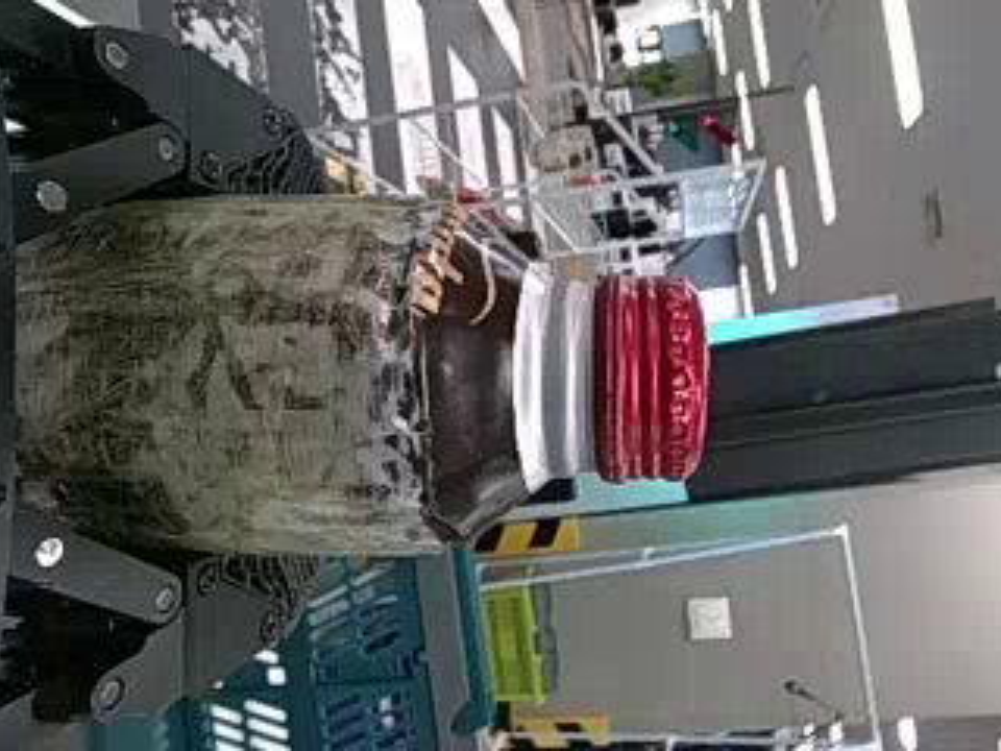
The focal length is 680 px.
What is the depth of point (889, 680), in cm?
204.0
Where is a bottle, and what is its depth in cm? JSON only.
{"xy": [317, 377], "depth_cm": 11.4}
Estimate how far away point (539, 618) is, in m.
2.06
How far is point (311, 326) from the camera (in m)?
0.12
